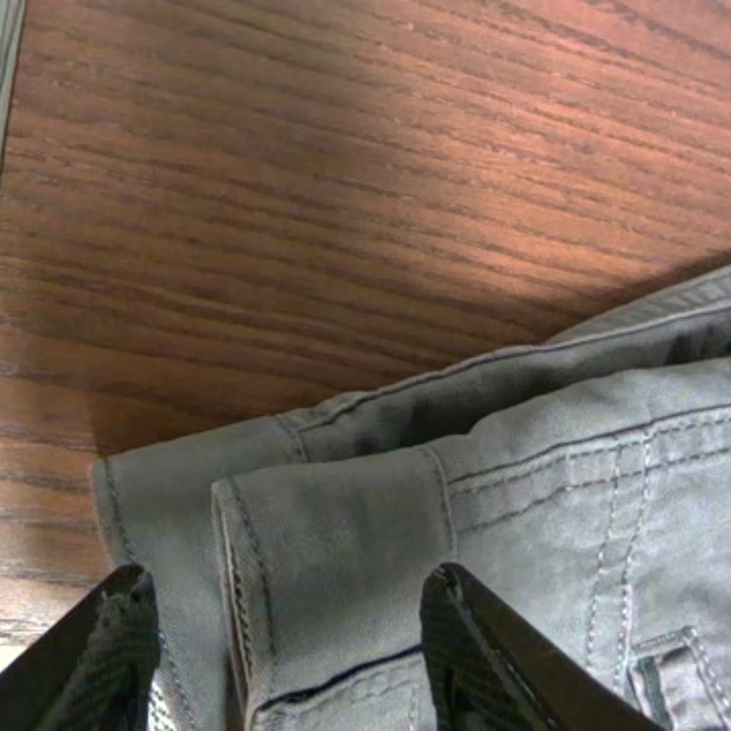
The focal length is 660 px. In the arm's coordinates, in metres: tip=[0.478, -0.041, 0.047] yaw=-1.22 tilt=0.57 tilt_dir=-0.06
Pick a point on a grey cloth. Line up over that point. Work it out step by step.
Grey cloth: pixel (667, 468)
Going straight down, the gripper lands at: (275, 586)
Gap right in the image: about 0.093 m
Gap up in the image: about 0.015 m
Image right, in the arm's axes = (cos(yaw), sin(yaw)) = (cos(-1.22), sin(-1.22)) = (0.344, -0.939)
Image up, in the arm's axes = (-sin(yaw), cos(yaw)) = (0.939, 0.344)
Move = gap right * image right + gap up * image up = 0.093 * (0.344, -0.939) + 0.015 * (0.939, 0.344) = (0.046, -0.082) m
New position = tip + move = (0.478, -0.041) + (0.046, -0.082) = (0.524, -0.123) m
Distance to move = sqrt(0.046^2 + (-0.082)^2) = 0.094 m
Lined up already (within 0.02 m)? 0.094 >= 0.02, so no
